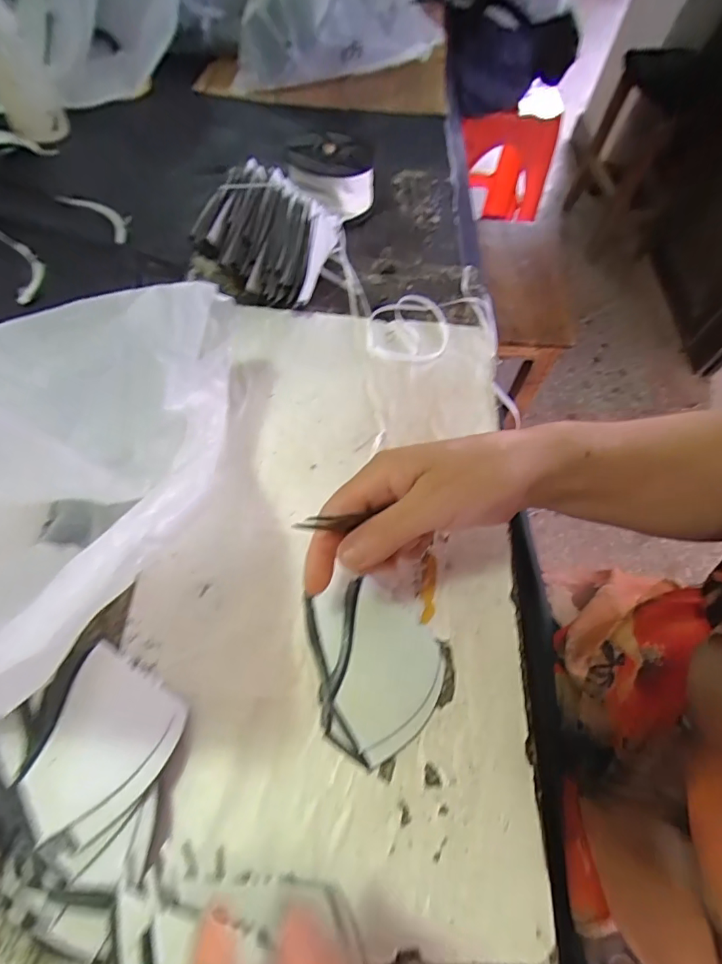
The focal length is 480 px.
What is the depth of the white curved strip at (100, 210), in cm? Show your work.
Edge pixels: (55, 198), (128, 231)
Actual size ~ 8.8 cm
Apparent size = sqrt((128 - 55)**2 + (231 - 198)**2) = 80 px
Depth = focal length * actual size / apparent size = 480 * 8.8 / 80 = 52.8 cm
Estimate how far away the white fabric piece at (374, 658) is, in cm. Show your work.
Edge pixels: (339, 569), (371, 770)
Actual size ~ 12.7 cm
Apparent size = sqrt((371 - 339)**2 + (770 - 569)**2) = 204 px
Depth = focal length * actual size / apparent size = 480 * 12.7 / 204 = 29.9 cm
